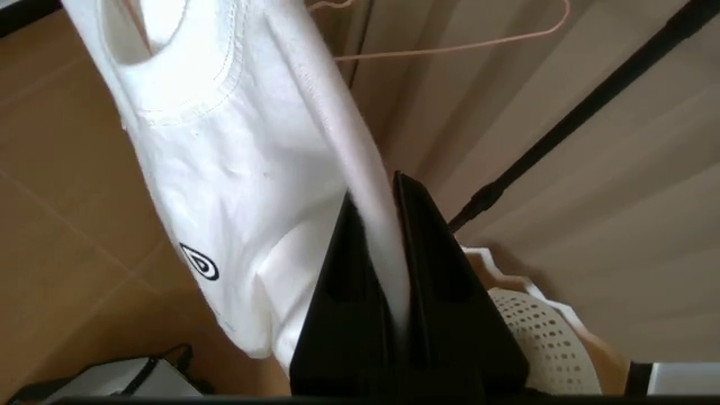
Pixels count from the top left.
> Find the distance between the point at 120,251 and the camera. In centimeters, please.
Looks like 105.8 cm.
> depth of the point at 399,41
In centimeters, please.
Estimated at 92.3 cm.
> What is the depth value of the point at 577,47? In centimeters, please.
It's 67.2 cm away.
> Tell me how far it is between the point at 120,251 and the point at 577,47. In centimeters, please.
Around 124.9 cm, point to point.
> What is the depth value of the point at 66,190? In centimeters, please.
107.1 cm, roughly.
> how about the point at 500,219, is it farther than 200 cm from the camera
nope
